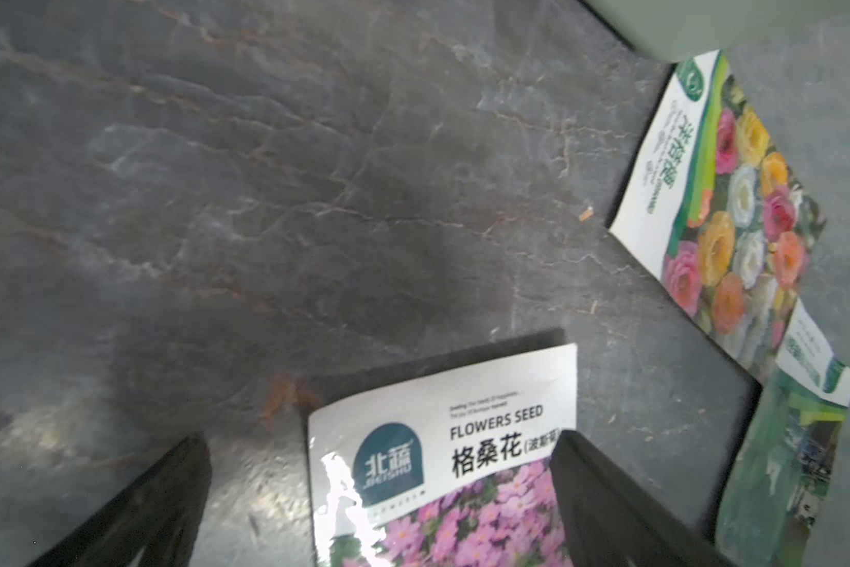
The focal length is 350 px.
Suppose the robot spins its wrist half a turn around the camera's viewing axis. Would the pink-banded packet at <432, 492> then appear left or right of the rose packet at <717, 222>? Answer: right
Suppose a hand passes sideways just in front of the lens, blocking the pink-banded packet at <432, 492> earlier than the rose packet at <717, 222>. From which side, right or left, did it enter? Answer: left
Sliding a ruler held flat across the picture from its top edge downward, which of the rose packet at <717, 222> or the pink-banded packet at <432, 492> does the ruler reach first? Answer: the rose packet
